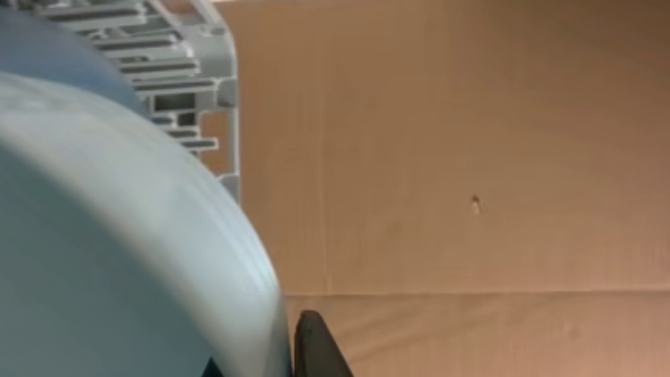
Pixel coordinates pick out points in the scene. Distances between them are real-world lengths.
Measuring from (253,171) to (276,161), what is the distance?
34mm

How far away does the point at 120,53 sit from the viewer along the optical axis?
42.9 cm

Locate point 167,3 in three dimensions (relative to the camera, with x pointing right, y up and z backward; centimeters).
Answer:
(-13.3, 14.7, -39.3)

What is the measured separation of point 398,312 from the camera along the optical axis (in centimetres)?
70.3

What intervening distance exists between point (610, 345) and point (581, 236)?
139 mm

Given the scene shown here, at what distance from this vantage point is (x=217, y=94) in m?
0.52

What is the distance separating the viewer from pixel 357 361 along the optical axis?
70.9cm

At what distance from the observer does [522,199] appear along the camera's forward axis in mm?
686

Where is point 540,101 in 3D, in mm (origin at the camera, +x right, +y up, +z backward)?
(258, 111, -679)

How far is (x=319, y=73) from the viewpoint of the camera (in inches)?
27.49

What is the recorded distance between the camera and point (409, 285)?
70.1 centimetres

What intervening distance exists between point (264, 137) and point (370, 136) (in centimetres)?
14.3

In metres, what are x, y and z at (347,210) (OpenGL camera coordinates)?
(0.015, -0.030, -0.704)

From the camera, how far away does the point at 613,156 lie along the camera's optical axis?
0.68m

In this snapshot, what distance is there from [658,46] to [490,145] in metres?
0.23

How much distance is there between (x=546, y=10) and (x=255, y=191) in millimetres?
444

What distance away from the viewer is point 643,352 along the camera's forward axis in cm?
68.0

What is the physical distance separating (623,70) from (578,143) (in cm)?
10.4
